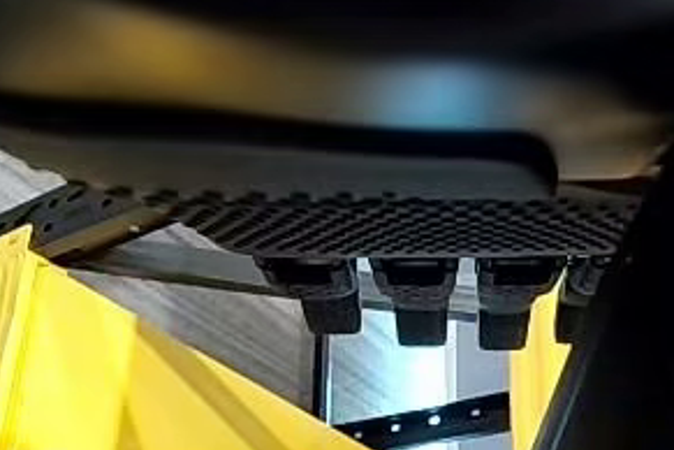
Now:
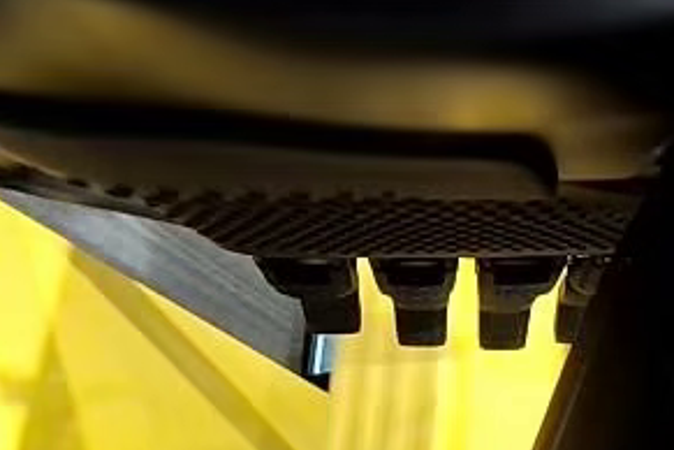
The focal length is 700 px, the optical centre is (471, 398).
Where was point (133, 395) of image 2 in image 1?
out of view
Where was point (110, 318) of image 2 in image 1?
[170, 384]
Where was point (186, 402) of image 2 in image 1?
out of view
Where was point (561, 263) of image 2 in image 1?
on the gripper
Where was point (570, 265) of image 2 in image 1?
on the gripper
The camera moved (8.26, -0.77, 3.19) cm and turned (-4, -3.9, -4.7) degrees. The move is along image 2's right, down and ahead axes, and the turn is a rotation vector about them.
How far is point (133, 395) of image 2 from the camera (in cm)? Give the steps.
Match in image 1: out of view, so can't triangulate
Depth ≈ 56.4 cm
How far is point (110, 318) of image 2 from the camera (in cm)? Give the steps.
Match in image 1: (170, 384)
Lens distortion: small
Without the rotation = (170, 384) rotated by (4, 3.9, 4.7) degrees = (228, 314)
Shift in x = 228 − 110 = 118 px
Pixels from centre = 228 − 471 = -243 px
Depth = (focal length × move right − pixels from centre × move ahead) / shift = (700 × 8.26 − (-243) × 3.19) / 118 = (5782 − (-775.17)) / 118 = 6557.17 / 118 = 55.6 cm
